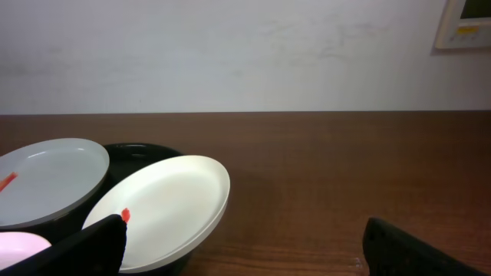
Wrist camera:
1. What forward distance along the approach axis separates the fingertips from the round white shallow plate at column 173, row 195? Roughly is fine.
22 centimetres.
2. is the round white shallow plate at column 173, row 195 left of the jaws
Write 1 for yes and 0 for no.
1
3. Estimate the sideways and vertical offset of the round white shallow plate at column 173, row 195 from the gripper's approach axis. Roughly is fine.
Left 10 centimetres; down 15 centimetres.
